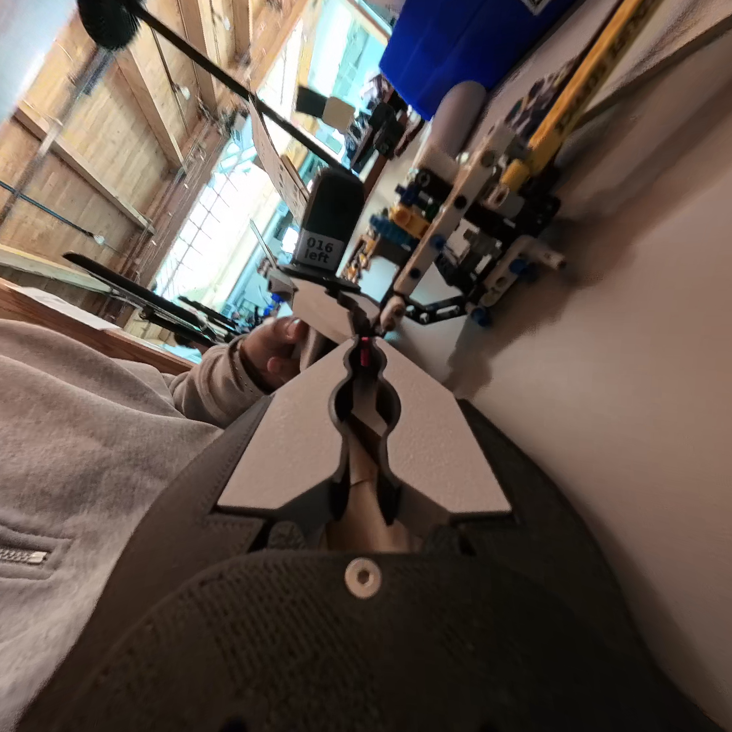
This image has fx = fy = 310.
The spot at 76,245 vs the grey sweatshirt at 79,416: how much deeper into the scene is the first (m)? 4.054
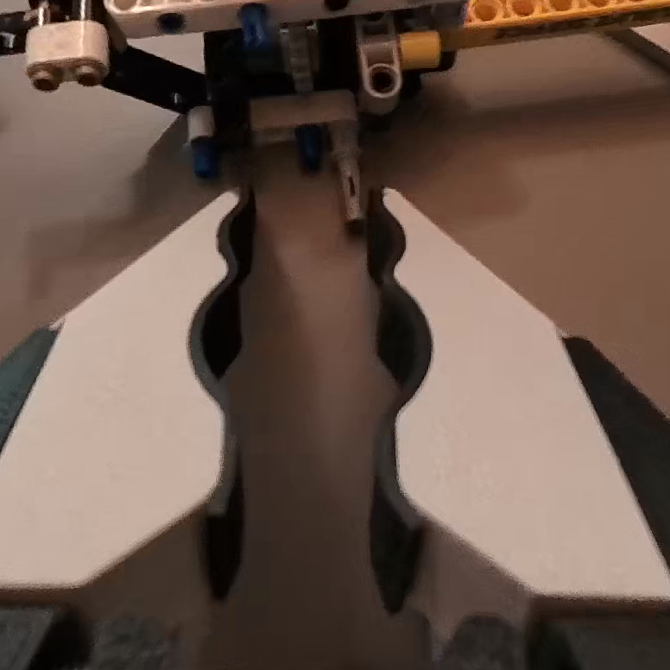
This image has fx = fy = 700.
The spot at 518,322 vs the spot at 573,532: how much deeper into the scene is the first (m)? 0.025
